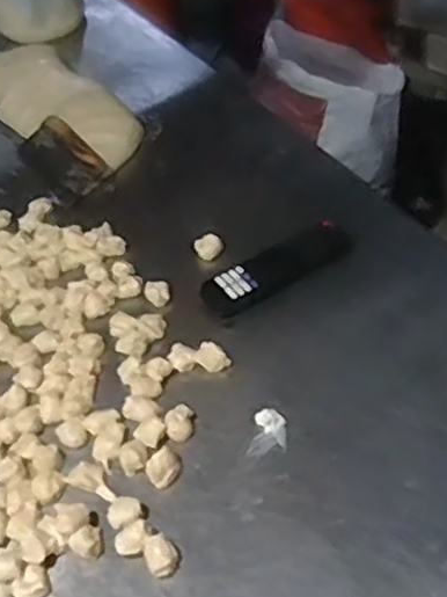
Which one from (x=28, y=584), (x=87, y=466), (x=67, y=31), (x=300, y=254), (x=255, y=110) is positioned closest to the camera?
(x=28, y=584)

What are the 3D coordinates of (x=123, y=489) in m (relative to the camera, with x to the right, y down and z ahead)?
(-0.085, 0.162, 0.661)

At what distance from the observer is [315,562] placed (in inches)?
23.39

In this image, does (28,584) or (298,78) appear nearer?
(28,584)

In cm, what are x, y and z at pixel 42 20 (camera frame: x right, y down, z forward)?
(-29.4, -45.1, 120.6)

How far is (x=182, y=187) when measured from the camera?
3.013 ft

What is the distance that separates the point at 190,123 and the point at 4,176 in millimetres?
259

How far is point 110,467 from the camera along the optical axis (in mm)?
672

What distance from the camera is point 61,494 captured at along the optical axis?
659 mm

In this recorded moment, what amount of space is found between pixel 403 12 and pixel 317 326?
0.825m

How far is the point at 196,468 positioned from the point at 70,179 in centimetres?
43.8

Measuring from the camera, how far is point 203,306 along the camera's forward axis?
781 mm

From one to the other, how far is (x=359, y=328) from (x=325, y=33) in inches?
37.42

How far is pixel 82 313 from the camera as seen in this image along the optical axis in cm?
78.8

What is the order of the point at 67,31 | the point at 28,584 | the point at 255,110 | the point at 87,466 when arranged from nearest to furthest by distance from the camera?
the point at 28,584, the point at 87,466, the point at 255,110, the point at 67,31

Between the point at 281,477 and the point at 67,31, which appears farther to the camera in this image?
the point at 67,31

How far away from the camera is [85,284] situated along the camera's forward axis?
0.807m

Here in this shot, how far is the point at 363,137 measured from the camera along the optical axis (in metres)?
1.372

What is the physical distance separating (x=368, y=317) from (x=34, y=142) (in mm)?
510

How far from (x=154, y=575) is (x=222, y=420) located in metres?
0.149

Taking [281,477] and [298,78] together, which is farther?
[298,78]

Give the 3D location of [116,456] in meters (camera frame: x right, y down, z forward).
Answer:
(-0.093, 0.136, 0.674)

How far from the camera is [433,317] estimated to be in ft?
2.455
